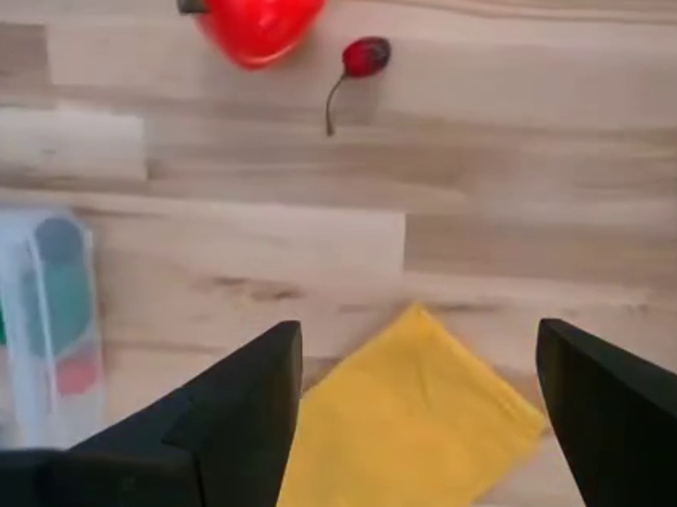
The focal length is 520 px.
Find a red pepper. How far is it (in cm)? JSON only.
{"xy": [254, 0], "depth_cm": 21.5}
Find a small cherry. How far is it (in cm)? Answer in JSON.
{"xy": [369, 52], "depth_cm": 25.0}
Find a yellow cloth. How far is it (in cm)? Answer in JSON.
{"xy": [418, 428], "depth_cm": 30.5}
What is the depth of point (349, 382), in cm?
29.7
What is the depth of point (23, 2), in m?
0.272
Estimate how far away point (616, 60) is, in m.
0.265
